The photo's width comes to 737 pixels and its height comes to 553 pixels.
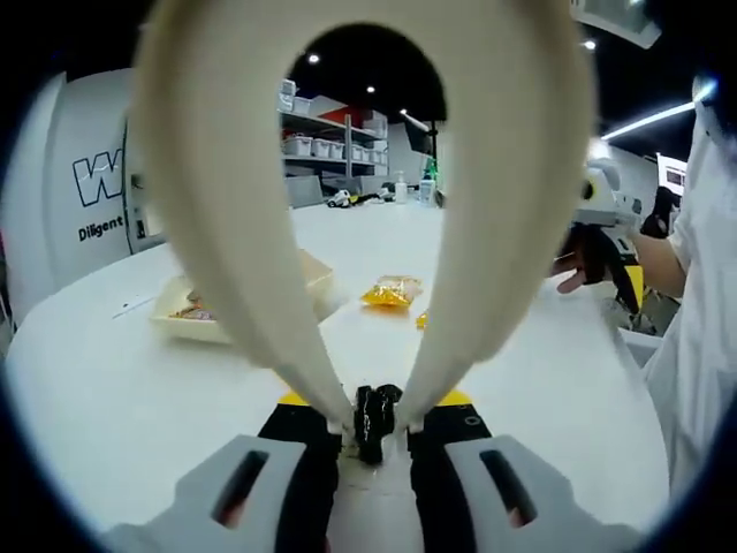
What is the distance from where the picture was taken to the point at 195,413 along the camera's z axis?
0.103 metres

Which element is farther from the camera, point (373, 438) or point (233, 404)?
point (233, 404)

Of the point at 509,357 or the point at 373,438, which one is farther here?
the point at 509,357

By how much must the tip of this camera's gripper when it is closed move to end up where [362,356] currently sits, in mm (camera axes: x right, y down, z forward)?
(-6, 8, 45)

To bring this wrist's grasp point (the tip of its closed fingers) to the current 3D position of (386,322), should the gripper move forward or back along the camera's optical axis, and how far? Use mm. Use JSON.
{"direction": "forward", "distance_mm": 87}

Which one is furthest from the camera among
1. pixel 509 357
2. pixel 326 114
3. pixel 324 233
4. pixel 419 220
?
pixel 326 114

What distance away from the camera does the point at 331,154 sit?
2997mm

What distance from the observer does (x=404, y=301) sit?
0.223 meters

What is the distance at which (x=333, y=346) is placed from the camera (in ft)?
0.591

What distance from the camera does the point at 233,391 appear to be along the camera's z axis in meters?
0.128

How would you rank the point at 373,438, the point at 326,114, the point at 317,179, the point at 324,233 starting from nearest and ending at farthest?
the point at 373,438
the point at 324,233
the point at 317,179
the point at 326,114

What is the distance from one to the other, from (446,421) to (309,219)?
2.706 ft

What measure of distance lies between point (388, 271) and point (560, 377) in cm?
24.7

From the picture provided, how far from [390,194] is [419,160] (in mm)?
3053

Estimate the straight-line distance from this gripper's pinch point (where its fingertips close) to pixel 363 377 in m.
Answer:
0.030

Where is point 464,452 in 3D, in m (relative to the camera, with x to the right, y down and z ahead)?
(0.025, 0.049, 0.051)

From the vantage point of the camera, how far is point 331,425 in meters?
0.072

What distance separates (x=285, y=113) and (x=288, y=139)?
1.364 feet

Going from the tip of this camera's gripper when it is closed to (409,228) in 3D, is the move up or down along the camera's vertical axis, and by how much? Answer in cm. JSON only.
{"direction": "up", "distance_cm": 17.2}

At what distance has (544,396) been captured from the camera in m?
0.115

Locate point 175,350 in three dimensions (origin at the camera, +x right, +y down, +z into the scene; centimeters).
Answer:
(-17.5, 6.6, 15.3)

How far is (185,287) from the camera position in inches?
9.46

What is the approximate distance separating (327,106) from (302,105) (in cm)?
114.7

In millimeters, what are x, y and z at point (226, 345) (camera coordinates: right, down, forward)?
(-123, 58, 170)

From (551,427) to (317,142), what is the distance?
10.765ft

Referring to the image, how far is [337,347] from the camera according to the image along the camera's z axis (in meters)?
0.179

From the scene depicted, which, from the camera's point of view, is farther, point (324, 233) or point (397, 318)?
point (324, 233)
